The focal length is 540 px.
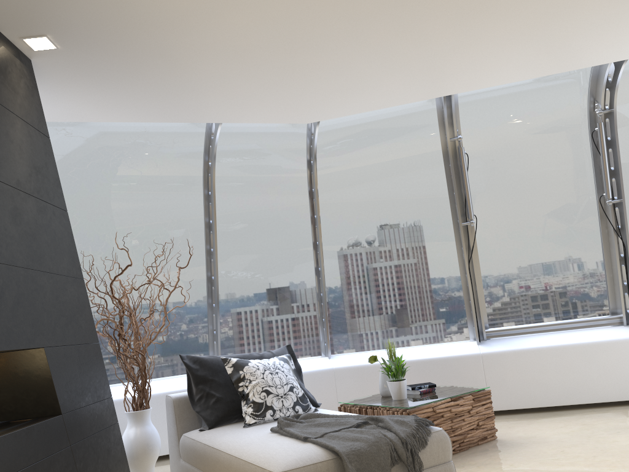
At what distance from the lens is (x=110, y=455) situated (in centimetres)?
385

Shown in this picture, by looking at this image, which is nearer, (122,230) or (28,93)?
(28,93)

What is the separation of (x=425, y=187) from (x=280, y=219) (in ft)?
5.36

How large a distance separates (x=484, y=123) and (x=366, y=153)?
1.26m

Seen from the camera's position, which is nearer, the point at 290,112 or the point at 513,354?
the point at 290,112

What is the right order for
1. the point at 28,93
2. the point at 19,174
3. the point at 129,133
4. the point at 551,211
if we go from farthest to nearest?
1. the point at 551,211
2. the point at 129,133
3. the point at 28,93
4. the point at 19,174

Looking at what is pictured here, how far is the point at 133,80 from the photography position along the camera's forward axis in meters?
3.75

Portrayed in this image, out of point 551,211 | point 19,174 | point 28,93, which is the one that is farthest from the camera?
point 551,211

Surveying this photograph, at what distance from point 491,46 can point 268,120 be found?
1.91 metres

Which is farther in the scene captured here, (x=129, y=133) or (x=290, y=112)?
(x=129, y=133)

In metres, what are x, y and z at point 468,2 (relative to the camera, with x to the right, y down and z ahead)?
(0.93, -1.41, 3.28)

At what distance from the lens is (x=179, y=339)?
582cm

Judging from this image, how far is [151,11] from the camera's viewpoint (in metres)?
3.00

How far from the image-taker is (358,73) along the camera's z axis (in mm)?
4049

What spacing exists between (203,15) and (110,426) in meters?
2.86

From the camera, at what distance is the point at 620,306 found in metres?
5.55

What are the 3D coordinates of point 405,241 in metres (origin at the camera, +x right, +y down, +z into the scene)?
(1.01, 0.06, 6.05)

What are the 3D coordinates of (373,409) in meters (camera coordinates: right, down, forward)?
(0.48, 1.39, 4.38)

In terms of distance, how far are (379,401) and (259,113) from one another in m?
2.60

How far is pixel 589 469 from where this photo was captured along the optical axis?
3.47 meters

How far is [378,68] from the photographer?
401cm

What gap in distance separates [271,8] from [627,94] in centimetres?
400

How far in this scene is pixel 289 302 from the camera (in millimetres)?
6202
